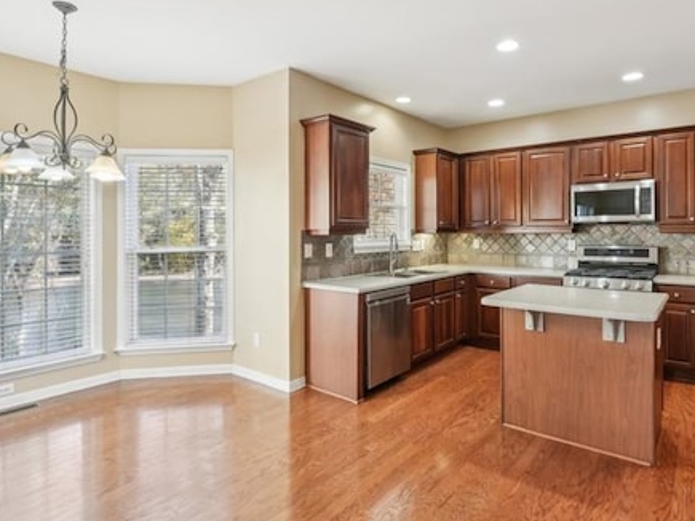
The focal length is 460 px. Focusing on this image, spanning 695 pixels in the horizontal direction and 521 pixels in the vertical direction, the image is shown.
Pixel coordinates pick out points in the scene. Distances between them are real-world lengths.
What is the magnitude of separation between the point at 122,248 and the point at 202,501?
2.66 m

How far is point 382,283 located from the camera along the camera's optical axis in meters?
4.05

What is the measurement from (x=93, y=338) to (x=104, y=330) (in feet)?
0.34

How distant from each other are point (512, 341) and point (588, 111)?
3198 millimetres

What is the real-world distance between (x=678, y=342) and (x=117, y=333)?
507 centimetres

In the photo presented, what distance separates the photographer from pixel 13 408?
3.78 meters

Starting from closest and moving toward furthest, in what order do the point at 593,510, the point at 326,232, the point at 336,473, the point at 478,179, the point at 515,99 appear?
the point at 593,510, the point at 336,473, the point at 326,232, the point at 515,99, the point at 478,179

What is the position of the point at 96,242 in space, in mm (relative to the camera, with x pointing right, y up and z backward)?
(-2203, 177, -4240)

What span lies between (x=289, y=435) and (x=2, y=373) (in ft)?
7.68

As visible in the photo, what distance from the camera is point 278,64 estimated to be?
378cm

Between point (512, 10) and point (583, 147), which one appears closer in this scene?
point (512, 10)

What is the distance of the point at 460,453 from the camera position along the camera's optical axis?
2.84 m

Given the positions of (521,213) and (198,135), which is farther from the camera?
(521,213)

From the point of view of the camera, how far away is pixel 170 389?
414 cm

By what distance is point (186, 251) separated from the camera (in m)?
4.39

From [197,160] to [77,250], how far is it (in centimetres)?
127

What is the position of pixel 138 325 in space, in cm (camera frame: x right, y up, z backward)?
(-191, -58, -444)

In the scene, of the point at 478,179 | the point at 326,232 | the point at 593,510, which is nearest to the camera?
the point at 593,510

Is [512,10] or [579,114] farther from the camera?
[579,114]

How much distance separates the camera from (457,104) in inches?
192

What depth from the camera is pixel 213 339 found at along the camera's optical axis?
4.50 metres

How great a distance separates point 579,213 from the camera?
15.4ft

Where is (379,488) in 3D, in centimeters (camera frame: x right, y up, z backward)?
(18, -121, -251)
